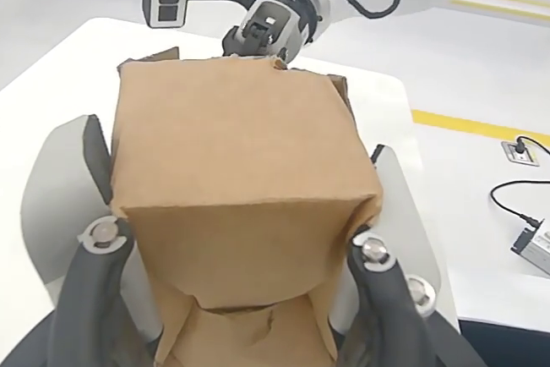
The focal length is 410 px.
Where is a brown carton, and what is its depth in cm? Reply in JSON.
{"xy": [247, 182], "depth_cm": 10.7}
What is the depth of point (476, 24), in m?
2.547
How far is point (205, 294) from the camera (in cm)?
12.4
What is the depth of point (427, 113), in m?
1.751
